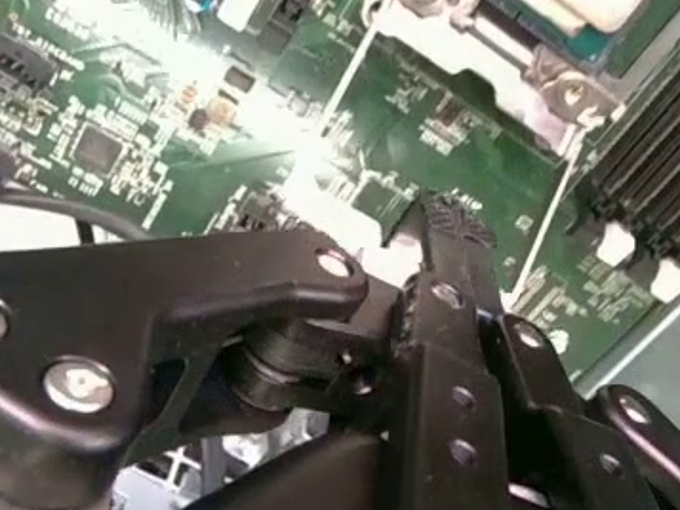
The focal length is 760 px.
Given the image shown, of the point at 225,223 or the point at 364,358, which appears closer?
the point at 364,358

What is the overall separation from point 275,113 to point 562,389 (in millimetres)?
119

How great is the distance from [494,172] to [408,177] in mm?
24

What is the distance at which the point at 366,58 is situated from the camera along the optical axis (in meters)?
0.197

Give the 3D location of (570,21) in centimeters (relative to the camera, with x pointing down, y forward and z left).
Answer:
(-5.7, 18.3, -5.6)

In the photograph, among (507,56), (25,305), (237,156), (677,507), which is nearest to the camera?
(25,305)

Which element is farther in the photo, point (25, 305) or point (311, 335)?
point (311, 335)

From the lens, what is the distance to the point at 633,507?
0.280ft

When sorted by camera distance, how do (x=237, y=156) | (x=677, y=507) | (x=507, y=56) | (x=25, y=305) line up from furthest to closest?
(x=237, y=156) > (x=507, y=56) > (x=677, y=507) > (x=25, y=305)

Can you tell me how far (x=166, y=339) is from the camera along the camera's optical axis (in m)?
0.088

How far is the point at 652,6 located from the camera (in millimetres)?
185

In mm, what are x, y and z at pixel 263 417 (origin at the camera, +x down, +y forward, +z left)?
(23, 108, 11)

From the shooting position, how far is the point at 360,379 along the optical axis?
114 millimetres

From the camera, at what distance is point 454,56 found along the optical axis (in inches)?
7.23

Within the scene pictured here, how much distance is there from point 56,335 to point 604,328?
0.633ft

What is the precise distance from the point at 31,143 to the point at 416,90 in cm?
10.6

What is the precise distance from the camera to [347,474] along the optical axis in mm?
79

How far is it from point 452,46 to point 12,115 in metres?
0.119

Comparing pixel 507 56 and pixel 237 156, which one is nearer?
pixel 507 56

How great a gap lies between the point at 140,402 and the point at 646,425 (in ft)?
0.256

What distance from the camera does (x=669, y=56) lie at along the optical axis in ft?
0.626

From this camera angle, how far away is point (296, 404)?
0.361 ft

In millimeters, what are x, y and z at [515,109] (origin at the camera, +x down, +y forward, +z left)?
(-36, 186, -43)
